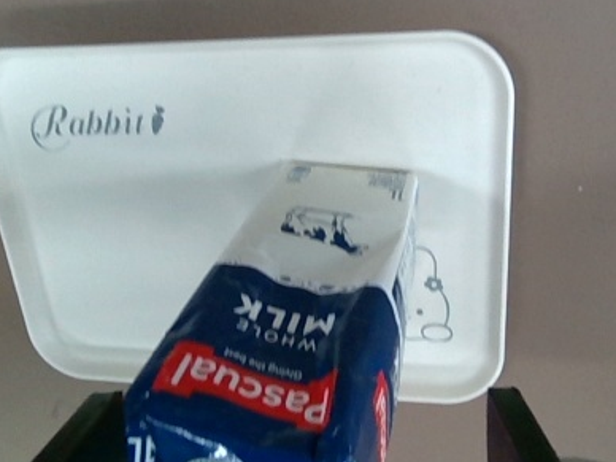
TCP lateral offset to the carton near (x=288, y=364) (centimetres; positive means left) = +0.7
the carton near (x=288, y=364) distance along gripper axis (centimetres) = 2.9
